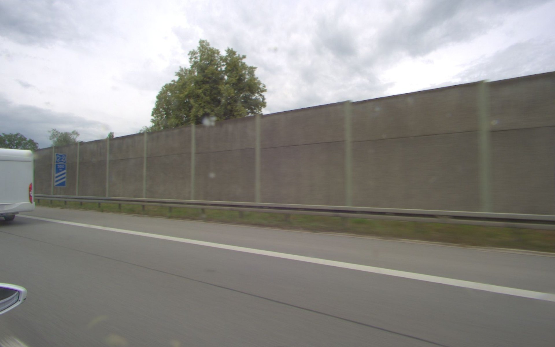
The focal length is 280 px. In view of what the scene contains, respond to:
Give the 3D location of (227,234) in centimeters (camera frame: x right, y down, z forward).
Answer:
(-142, 151, 793)

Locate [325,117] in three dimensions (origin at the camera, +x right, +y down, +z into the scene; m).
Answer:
(1.80, -2.22, 10.69)

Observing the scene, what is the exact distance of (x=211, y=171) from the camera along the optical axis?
1364cm

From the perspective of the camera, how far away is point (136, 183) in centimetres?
1686

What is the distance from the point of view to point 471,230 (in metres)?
7.59

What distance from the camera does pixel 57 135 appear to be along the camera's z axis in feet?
154

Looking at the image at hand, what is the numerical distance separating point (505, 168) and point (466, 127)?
148 centimetres

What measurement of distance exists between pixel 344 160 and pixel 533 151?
17.0ft

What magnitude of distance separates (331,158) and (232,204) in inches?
157

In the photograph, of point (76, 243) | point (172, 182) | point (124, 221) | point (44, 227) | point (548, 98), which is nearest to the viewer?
point (76, 243)

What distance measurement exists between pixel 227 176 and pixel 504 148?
10141 millimetres

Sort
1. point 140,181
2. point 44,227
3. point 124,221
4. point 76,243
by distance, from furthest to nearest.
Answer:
1. point 140,181
2. point 124,221
3. point 44,227
4. point 76,243

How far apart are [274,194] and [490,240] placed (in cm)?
729

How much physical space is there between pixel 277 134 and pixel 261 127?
92cm

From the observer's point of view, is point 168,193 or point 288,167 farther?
point 168,193

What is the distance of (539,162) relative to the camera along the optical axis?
754cm

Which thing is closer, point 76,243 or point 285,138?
point 76,243

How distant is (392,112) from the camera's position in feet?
31.1

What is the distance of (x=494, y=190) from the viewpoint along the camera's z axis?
26.3 feet

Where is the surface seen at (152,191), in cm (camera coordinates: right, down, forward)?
(-705, 70, 1598)

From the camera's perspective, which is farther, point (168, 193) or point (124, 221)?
point (168, 193)

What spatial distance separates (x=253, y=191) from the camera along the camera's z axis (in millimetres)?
12312

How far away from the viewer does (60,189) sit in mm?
22084
